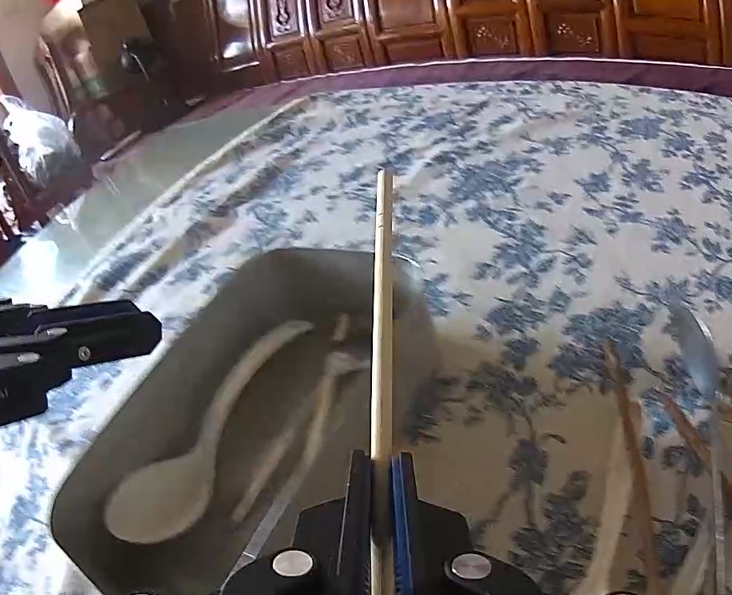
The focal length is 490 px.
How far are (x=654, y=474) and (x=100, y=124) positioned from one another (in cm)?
197.3

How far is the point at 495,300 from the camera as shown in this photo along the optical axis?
11.36 inches

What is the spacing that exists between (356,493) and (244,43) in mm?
1877

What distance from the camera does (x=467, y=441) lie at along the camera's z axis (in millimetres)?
221

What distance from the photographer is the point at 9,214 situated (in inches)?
54.52

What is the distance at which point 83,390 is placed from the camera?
344 millimetres

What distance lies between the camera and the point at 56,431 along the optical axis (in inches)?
12.27

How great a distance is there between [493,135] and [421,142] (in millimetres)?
79

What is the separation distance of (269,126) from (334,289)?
1.658ft

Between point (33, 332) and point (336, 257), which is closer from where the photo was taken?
point (33, 332)

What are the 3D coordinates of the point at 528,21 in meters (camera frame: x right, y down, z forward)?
(0.409, -0.725, 1.080)

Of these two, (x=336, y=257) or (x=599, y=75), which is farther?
(x=599, y=75)

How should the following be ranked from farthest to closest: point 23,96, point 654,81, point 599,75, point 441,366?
1. point 23,96
2. point 599,75
3. point 654,81
4. point 441,366

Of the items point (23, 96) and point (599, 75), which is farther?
point (23, 96)

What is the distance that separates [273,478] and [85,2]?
2069mm

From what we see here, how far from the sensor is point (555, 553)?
6.54 inches

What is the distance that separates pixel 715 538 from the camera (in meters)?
0.144

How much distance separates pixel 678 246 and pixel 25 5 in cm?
256.5

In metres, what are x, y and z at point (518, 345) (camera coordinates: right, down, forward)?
(0.083, 0.025, 0.257)

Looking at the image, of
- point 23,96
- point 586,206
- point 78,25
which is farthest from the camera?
point 23,96

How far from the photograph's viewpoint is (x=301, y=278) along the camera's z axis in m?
0.305

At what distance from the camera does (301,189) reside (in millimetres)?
493

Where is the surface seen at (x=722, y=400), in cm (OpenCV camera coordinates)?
(17.4, 4.6, 19.0)
